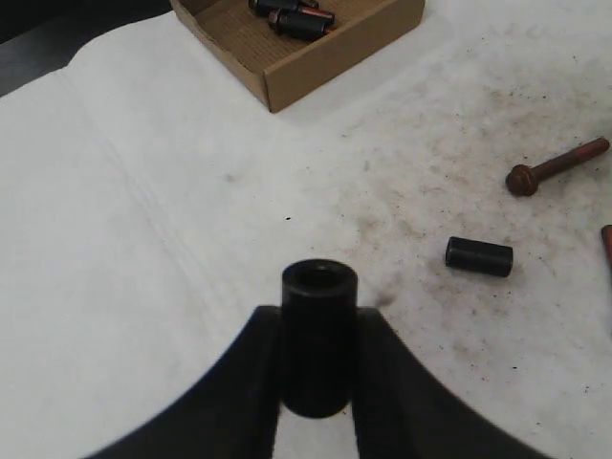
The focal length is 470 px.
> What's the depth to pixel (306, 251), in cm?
29.1 cm.
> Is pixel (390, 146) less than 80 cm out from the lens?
Yes.
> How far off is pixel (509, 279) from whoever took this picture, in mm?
271 mm.
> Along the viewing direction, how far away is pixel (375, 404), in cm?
8.6 cm.
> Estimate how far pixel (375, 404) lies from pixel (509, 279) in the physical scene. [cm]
21.2 cm.
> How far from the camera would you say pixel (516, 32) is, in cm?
37.6 cm.
